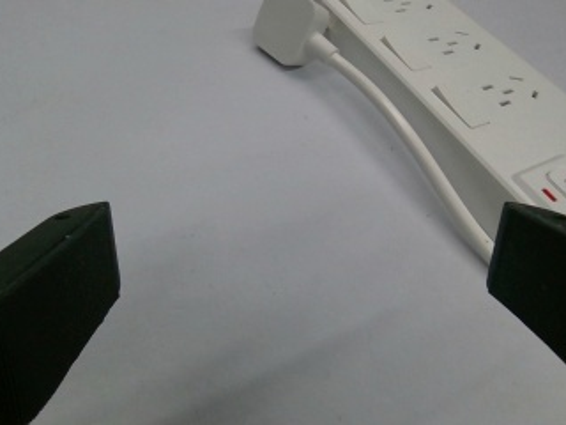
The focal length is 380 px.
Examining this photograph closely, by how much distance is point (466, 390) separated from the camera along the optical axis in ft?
0.444

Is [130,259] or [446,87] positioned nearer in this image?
[130,259]

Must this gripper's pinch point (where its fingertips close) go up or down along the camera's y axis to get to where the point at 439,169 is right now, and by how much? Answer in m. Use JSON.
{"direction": "up", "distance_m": 0.026}

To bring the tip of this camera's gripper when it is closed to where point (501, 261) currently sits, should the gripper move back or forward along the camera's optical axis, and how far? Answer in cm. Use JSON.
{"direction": "back", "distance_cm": 2.4}

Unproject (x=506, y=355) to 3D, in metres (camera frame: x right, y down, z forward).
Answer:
(0.085, 0.054, 0.146)

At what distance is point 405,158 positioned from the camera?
0.197 meters

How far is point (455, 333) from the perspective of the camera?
14.7 centimetres

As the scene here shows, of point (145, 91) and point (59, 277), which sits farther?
point (145, 91)

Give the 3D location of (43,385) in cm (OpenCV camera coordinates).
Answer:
(-4.1, 2.9, 6.4)

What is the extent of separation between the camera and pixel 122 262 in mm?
142

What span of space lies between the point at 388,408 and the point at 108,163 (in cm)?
14.6

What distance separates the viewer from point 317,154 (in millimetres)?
189

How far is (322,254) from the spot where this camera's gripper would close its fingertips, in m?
0.047

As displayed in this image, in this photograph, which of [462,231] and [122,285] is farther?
[462,231]

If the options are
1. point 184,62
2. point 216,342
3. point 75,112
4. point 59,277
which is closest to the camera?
point 59,277

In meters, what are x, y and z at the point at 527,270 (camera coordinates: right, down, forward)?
(0.052, 0.012, 0.082)

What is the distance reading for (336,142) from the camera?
7.72 inches

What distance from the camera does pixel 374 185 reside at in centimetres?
18.3

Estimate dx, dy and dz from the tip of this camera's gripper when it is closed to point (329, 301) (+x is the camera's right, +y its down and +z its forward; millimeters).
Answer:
(9, 28, 34)

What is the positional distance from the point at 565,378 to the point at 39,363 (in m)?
0.171

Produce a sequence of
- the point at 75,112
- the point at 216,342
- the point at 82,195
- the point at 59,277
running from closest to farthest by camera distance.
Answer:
the point at 59,277 < the point at 216,342 < the point at 82,195 < the point at 75,112

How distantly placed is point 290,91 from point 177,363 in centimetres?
15.2

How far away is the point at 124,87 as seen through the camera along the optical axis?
7.68 inches

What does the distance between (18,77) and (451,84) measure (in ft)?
0.719

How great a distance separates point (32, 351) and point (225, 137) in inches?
5.47

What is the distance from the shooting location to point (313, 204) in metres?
0.171

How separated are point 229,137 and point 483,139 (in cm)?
11.9
